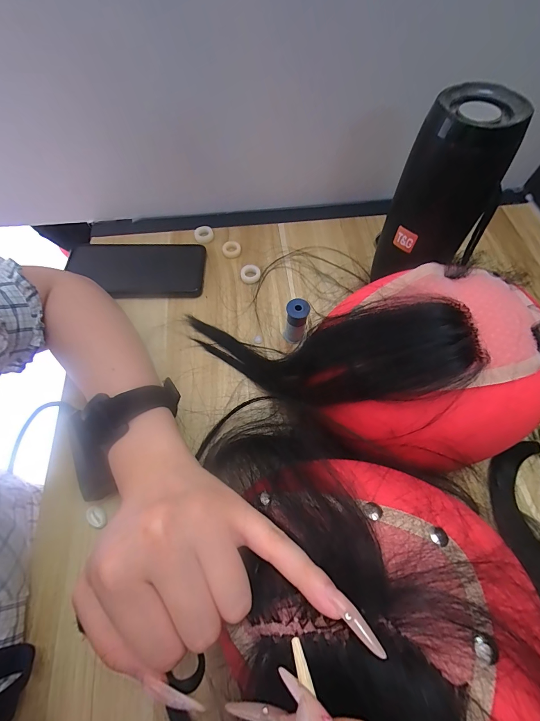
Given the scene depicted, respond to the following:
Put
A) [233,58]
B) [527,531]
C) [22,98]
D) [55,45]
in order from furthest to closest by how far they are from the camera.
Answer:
[527,531], [22,98], [233,58], [55,45]

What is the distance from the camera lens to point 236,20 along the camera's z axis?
13.3 cm

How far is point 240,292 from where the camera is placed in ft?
1.176

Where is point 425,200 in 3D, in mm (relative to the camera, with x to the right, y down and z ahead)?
(128, -132, 252)

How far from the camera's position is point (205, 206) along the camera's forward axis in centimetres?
39.6

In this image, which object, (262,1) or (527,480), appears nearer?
(262,1)

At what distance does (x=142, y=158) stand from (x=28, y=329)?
0.550 ft

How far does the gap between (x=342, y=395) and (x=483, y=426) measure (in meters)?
0.088

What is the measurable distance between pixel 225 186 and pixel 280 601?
381 mm

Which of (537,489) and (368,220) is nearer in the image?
(537,489)

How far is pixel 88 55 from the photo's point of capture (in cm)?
12.0

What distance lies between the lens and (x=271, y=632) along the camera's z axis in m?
0.140

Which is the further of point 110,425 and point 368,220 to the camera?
point 368,220

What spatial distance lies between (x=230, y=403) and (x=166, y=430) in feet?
0.279

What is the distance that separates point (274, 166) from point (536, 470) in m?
0.401

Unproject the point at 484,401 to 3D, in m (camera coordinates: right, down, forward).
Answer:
(0.131, 0.025, 0.187)

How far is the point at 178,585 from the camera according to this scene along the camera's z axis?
0.134m

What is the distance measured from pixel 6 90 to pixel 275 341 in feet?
0.851

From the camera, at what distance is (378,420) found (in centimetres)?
20.4

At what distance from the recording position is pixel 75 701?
0.206 metres

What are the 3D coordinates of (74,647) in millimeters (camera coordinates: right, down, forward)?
(-139, 203, 217)

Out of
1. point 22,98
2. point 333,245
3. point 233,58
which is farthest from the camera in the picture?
point 333,245

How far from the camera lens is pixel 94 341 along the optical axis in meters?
0.272
